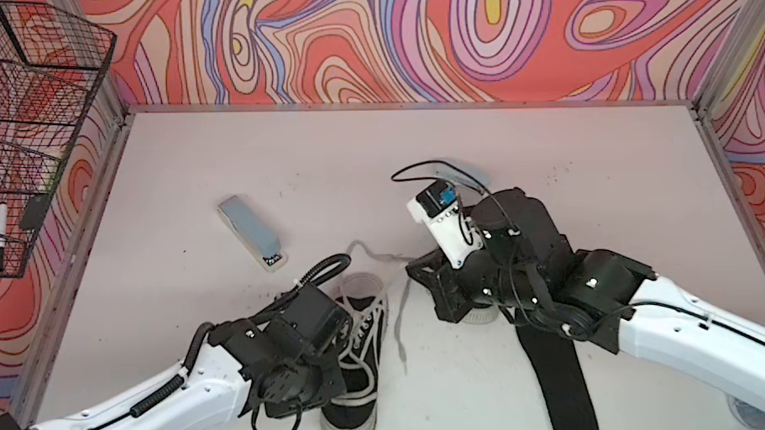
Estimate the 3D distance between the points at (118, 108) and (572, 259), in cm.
98.0
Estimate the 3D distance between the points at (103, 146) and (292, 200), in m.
0.425
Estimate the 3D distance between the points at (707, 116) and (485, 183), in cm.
54.2
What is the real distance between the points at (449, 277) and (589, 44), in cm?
69.1
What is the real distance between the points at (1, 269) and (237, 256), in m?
0.372
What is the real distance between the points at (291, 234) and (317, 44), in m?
0.366
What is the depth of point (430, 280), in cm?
65.8
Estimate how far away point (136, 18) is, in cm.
110.9
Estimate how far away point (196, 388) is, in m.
0.537
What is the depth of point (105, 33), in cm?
86.3
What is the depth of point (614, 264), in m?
0.564
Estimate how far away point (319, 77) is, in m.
1.213
